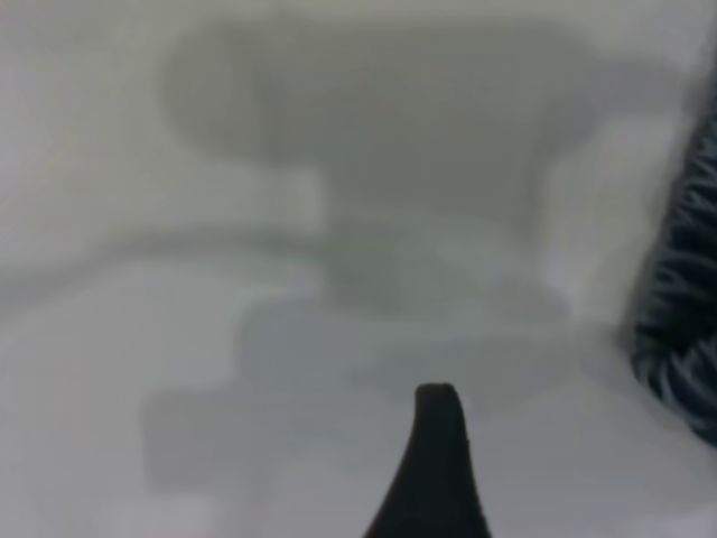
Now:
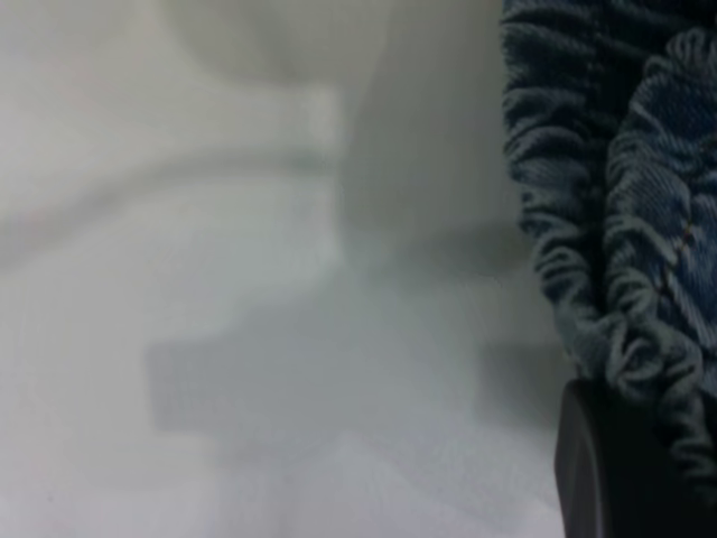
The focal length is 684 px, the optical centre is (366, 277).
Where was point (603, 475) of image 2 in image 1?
on the gripper
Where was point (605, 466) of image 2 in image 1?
on the gripper
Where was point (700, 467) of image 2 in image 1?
on the gripper
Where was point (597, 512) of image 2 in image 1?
on the gripper
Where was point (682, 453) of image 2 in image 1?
on the gripper
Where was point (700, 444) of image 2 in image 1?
on the gripper
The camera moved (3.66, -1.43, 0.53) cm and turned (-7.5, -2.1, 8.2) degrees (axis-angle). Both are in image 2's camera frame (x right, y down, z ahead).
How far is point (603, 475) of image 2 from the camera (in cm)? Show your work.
In image 1: it moves with the camera, so can't triangulate
Depth ≈ 9.5 cm
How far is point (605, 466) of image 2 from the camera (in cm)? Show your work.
In image 1: it moves with the camera, so can't triangulate
Depth ≈ 9.7 cm
